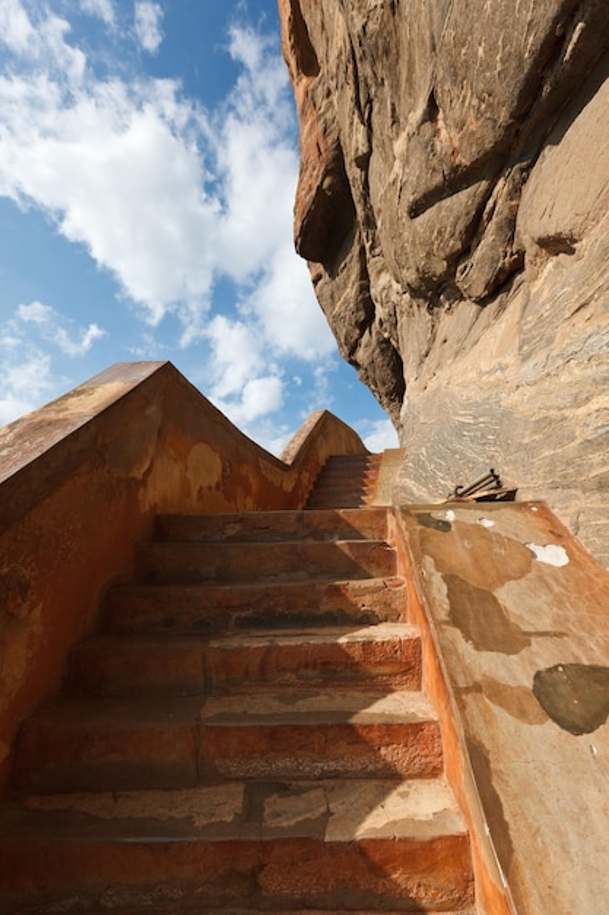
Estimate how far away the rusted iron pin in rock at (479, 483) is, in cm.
322.7
